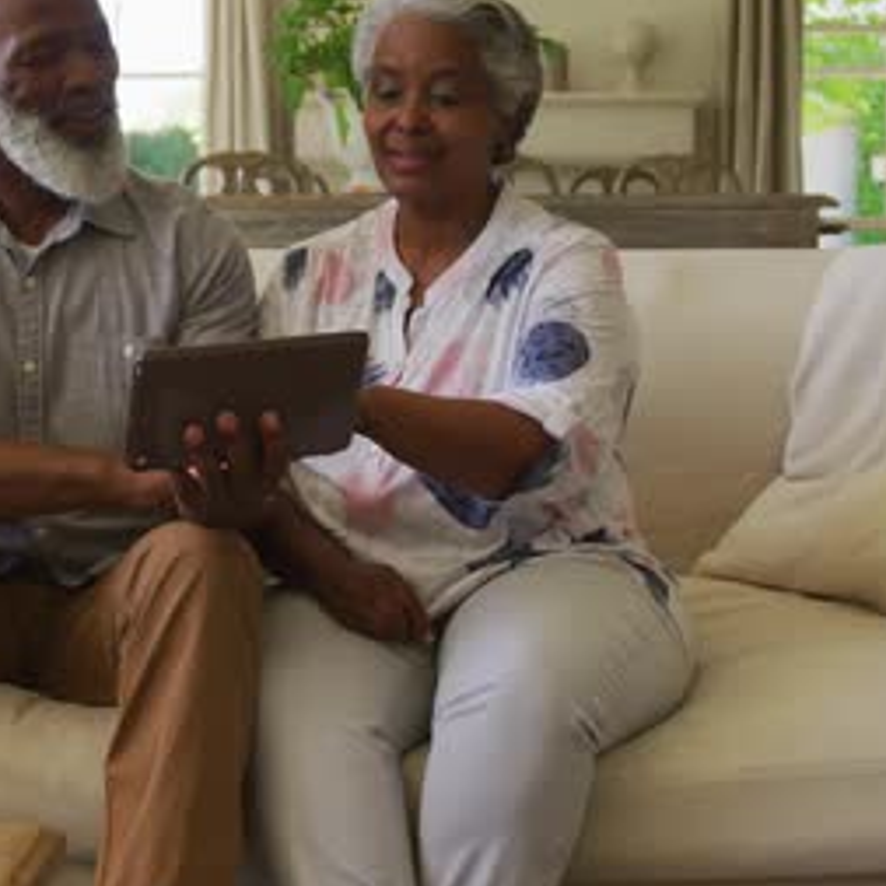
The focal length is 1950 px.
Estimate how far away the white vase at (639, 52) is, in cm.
873.4
